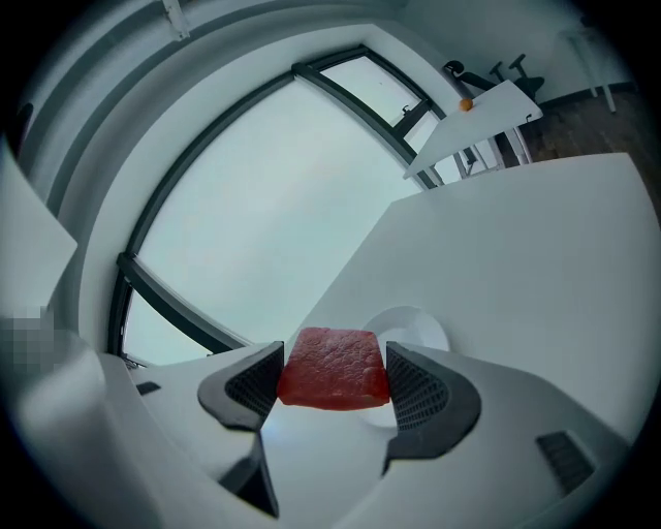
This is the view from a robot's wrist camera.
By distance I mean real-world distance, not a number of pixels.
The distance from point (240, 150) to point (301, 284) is 0.81 metres.
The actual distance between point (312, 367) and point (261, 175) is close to 0.88 metres.
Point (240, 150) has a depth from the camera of 0.65 metres.
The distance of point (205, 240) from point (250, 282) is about 0.34 metres.
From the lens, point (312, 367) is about 0.09 metres away.
